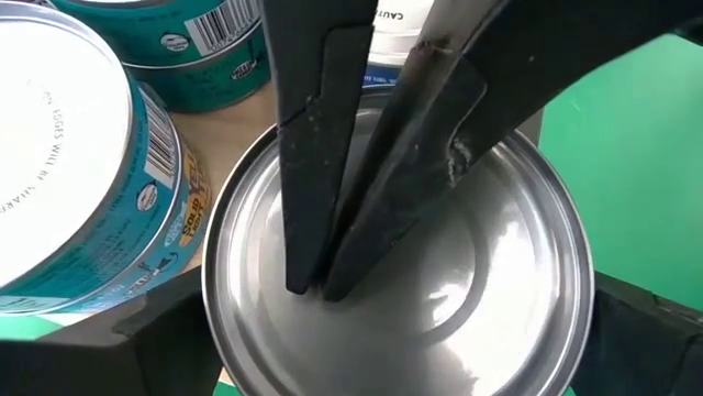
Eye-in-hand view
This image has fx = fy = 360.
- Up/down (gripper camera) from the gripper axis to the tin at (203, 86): up
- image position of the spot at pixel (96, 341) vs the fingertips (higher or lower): lower
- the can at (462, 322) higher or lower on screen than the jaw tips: lower
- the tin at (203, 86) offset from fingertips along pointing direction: 0.053 m
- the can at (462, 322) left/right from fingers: right 0.014 m
